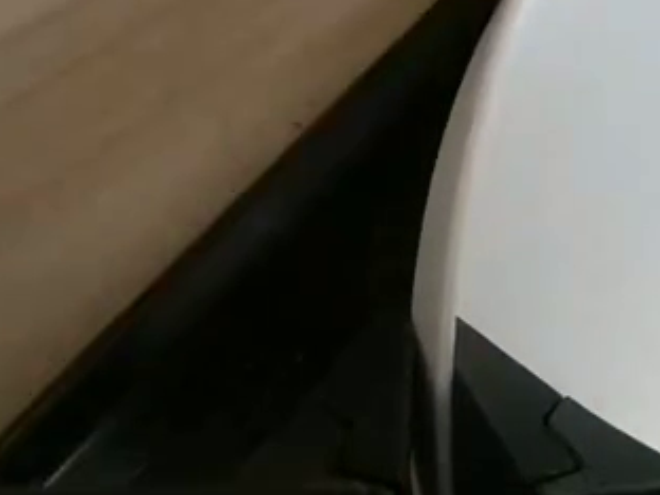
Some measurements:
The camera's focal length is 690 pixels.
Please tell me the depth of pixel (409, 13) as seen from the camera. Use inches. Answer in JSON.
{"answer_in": 5.7}
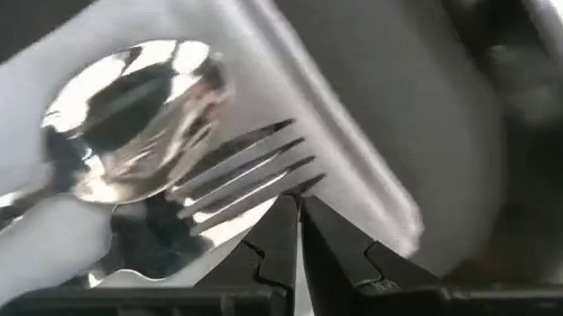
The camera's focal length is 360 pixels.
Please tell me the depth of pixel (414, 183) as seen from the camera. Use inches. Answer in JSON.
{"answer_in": 5.1}
